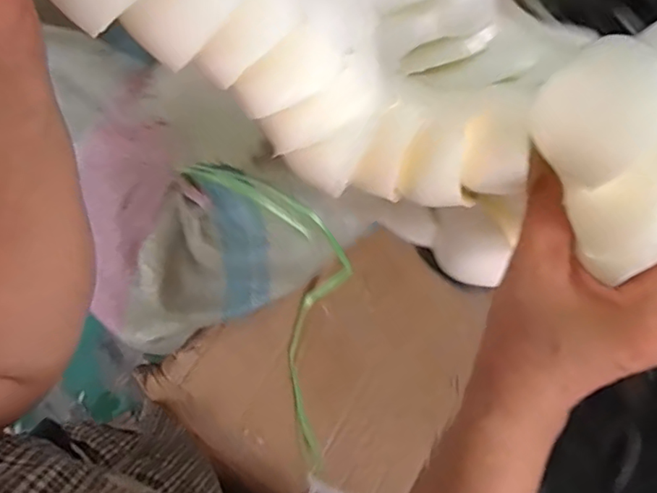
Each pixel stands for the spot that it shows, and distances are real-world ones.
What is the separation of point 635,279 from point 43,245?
9.48 inches

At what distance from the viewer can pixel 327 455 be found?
2.316 ft

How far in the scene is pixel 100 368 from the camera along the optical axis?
4.570 ft

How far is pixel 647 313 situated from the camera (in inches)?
8.56

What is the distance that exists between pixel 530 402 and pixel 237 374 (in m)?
0.54

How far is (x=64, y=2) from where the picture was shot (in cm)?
14.1

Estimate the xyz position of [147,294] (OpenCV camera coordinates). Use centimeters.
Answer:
(-21.6, 5.7, 68.0)

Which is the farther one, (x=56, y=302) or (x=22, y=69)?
(x=56, y=302)

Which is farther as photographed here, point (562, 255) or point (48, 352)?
point (48, 352)

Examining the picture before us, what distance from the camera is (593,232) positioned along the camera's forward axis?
7.99 inches

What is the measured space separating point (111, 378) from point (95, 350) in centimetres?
8.3

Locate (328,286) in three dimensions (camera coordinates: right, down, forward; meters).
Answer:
(-0.001, 0.052, 0.744)

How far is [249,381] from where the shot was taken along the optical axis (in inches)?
28.82

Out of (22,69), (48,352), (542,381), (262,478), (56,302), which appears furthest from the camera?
(262,478)

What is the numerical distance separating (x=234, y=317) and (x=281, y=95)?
57.3cm

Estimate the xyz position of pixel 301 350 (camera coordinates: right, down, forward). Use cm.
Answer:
(-3.6, 13.6, 74.0)

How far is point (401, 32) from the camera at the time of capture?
0.967 ft

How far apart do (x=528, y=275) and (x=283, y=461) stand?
54.7 centimetres

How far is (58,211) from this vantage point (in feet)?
0.75

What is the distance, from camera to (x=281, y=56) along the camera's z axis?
18.3cm

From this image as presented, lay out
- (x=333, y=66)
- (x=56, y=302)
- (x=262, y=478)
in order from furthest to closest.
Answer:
(x=262, y=478)
(x=56, y=302)
(x=333, y=66)

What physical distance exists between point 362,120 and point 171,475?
42.4 centimetres
